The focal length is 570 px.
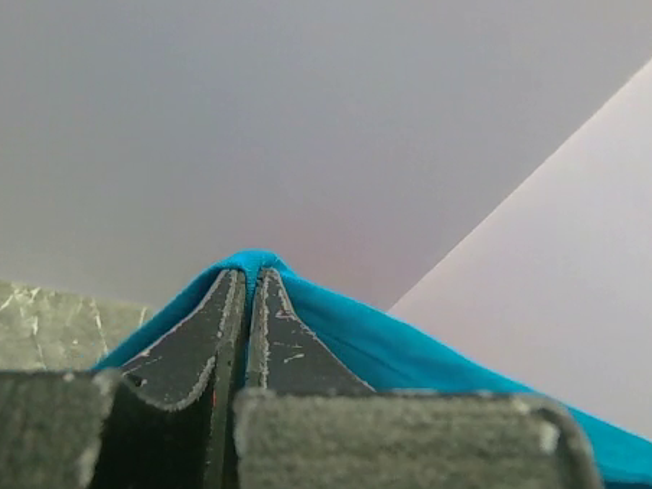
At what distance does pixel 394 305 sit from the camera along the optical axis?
1217 mm

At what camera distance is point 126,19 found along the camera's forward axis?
603mm

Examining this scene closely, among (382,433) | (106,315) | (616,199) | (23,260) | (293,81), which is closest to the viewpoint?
(382,433)

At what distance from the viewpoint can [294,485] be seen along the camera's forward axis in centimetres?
3.1

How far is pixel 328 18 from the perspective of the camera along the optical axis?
0.692 m

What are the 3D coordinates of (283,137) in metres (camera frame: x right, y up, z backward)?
(-0.061, 0.153, -0.802)

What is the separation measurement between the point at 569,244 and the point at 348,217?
1.213ft

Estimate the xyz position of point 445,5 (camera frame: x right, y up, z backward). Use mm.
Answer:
(156, 315, -738)

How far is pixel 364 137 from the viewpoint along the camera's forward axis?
2.809ft

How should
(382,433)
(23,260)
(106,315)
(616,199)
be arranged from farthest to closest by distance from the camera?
1. (616,199)
2. (106,315)
3. (23,260)
4. (382,433)

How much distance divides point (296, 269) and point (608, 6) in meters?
0.638

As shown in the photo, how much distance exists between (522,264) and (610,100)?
316 millimetres

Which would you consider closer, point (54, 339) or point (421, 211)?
point (54, 339)

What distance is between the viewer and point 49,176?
71.2 centimetres

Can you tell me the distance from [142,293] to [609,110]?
2.779 ft

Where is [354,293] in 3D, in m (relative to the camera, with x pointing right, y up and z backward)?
(0.054, -0.096, -1.138)

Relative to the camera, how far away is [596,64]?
914mm

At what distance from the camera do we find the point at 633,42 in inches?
35.72

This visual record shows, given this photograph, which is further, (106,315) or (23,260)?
(106,315)

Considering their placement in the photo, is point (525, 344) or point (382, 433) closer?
point (382, 433)

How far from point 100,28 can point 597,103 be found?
807mm

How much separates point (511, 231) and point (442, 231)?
12.3cm

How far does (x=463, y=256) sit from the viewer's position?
1.123 m
